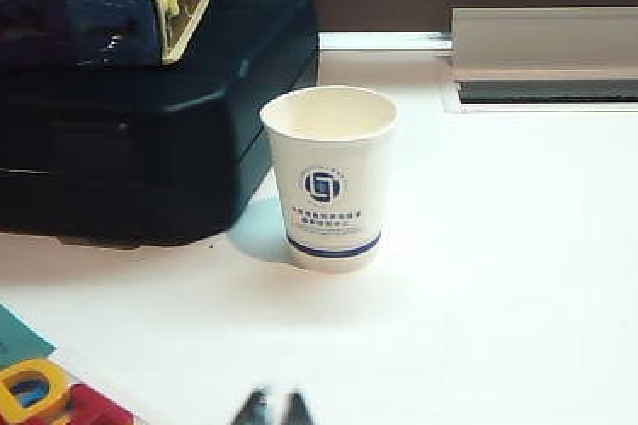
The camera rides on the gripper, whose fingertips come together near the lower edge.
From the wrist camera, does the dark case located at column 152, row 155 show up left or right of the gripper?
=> left
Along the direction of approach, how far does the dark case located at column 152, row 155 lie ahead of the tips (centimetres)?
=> 29.4 centimetres
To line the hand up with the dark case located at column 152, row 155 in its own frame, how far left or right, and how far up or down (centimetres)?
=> 10.2 centimetres to the left, 14.6 centimetres down
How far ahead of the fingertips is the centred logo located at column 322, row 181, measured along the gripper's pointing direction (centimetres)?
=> 26.2 centimetres
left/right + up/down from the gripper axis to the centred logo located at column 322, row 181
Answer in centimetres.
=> 0.7 centimetres to the left, 14.1 centimetres down
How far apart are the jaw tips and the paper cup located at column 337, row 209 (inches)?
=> 12.1 inches
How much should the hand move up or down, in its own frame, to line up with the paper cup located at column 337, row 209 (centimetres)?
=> 15.9 centimetres down
